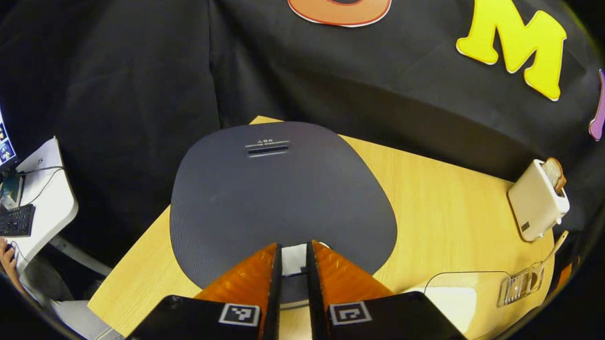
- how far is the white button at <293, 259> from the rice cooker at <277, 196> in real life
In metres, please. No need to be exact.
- 0.07 m
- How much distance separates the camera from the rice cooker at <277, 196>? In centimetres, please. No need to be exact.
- 20 cm
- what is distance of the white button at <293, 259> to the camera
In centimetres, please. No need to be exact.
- 14 cm
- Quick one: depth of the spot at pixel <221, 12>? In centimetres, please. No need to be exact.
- 47 cm
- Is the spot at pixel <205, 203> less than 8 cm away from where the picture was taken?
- no
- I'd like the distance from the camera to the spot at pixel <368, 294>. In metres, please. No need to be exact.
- 0.08 m
